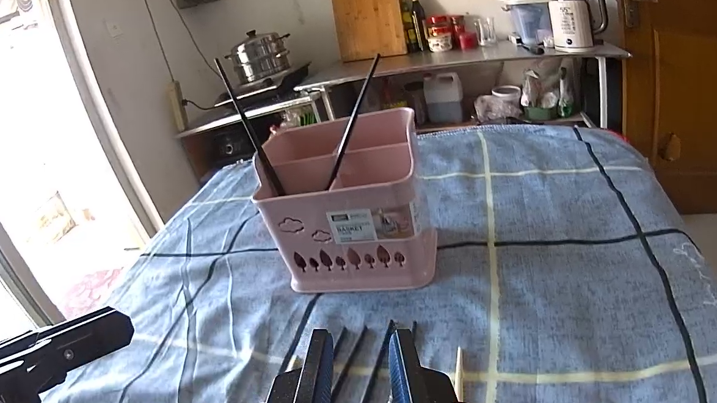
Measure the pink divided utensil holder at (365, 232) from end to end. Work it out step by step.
Real size: about 17.1 cm
Endpoints: (326, 122), (358, 290)
Size in the image = sqrt((358 - 326)^2 + (290 - 122)^2) = 171 px
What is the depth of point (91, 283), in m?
2.058
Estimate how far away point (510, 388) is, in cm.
23.2
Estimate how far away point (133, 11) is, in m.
1.174
